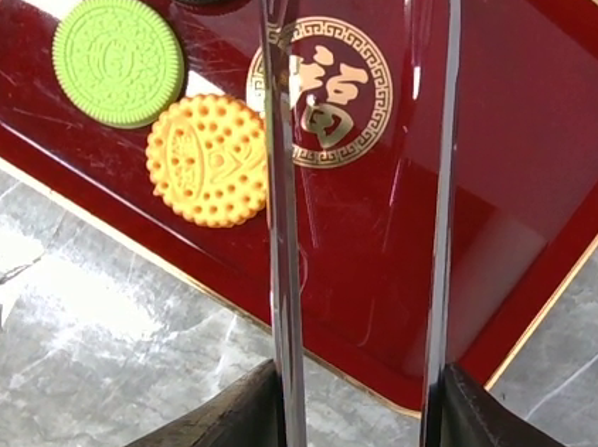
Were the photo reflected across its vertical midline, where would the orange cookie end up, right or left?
Right.
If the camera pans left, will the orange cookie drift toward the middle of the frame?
Yes.
